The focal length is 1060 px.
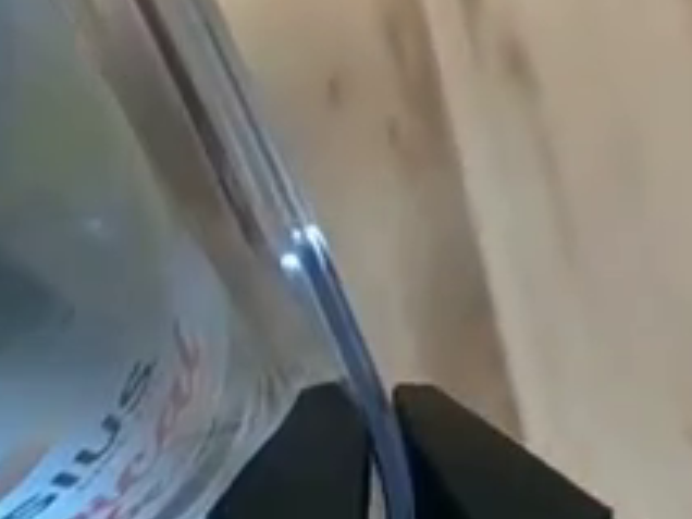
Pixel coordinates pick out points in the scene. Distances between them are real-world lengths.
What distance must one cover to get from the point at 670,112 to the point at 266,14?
0.080 meters

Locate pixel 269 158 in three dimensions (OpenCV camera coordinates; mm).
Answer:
(-15, -19, 201)

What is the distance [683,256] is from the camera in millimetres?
196

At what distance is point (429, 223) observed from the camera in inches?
7.80

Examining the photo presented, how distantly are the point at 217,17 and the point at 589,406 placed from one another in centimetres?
10.2

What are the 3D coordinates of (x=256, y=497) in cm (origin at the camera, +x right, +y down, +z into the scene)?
(-0.7, 1.7, 7.8)

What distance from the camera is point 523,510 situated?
0.253 ft

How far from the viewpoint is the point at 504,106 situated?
20.3cm

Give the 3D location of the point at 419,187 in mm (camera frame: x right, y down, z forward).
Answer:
(14, -13, 200)

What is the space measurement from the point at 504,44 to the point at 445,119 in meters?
0.019

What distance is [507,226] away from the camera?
0.649ft

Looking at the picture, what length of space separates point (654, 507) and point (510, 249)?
0.169ft

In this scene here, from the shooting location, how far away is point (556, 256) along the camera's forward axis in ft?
0.644

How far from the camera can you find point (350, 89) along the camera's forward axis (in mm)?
204

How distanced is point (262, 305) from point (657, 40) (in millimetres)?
91

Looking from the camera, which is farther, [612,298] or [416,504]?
[612,298]

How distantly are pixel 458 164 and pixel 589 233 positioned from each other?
2.7 cm

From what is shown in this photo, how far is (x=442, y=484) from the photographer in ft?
0.268

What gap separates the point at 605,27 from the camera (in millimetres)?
206
